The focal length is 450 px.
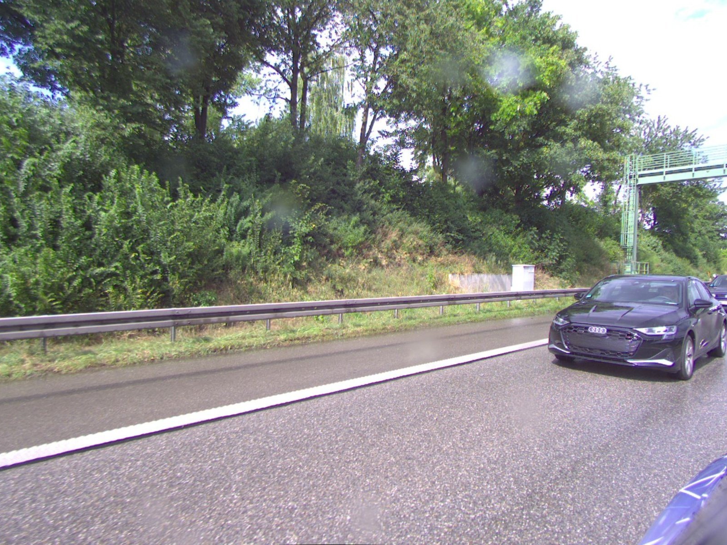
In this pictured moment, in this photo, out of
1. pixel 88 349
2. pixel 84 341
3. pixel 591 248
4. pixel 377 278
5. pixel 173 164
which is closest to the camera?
pixel 88 349

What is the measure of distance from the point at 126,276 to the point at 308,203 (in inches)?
337

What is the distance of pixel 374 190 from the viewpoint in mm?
21162

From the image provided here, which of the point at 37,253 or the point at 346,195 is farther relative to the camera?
the point at 346,195

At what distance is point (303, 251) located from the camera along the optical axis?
14.6 metres

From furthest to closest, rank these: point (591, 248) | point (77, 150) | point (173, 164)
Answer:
point (591, 248), point (173, 164), point (77, 150)

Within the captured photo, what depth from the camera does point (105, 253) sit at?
32.0ft

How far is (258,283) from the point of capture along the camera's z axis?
12800 mm

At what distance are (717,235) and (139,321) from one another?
75.2m

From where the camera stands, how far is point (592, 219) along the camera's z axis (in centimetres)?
3777

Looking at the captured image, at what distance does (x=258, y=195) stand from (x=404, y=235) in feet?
27.2

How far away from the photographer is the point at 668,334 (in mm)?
6387

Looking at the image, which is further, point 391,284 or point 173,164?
point 391,284

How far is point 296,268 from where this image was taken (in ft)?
45.8

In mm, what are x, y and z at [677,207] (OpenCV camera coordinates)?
(34868, -7016, 52821)

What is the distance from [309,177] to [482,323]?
32.1 ft

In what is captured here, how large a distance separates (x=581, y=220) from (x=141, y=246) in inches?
1412

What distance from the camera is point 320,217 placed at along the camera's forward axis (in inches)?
632

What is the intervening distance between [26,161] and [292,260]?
6997 millimetres

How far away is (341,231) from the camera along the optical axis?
1631cm

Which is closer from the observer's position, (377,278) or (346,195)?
(377,278)

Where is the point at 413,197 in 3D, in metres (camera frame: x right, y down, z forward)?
(2.41, -3.53, 22.18)

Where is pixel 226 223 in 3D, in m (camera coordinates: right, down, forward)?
(-4.07, -1.41, 13.15)
